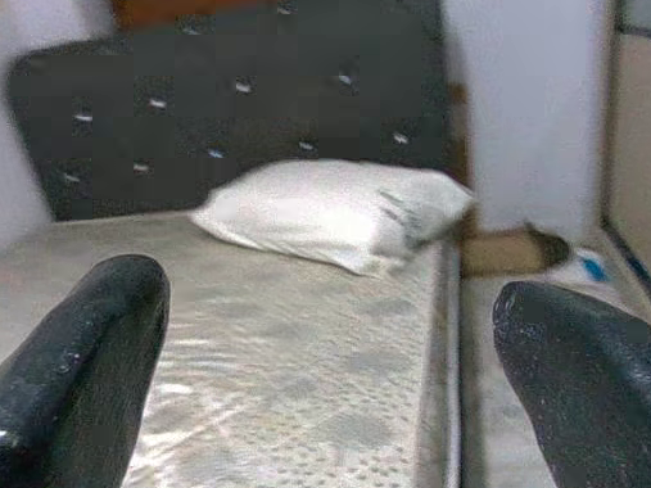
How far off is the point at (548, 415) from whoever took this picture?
Roughly 8.7 cm.
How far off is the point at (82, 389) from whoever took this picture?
Roughly 6.5 cm.
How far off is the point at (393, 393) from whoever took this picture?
Roughly 70.1 cm.
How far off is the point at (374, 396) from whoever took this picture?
Roughly 70.1 cm.
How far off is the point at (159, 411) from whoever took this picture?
Roughly 74.0 cm.
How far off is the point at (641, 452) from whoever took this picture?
Roughly 6.4 cm.
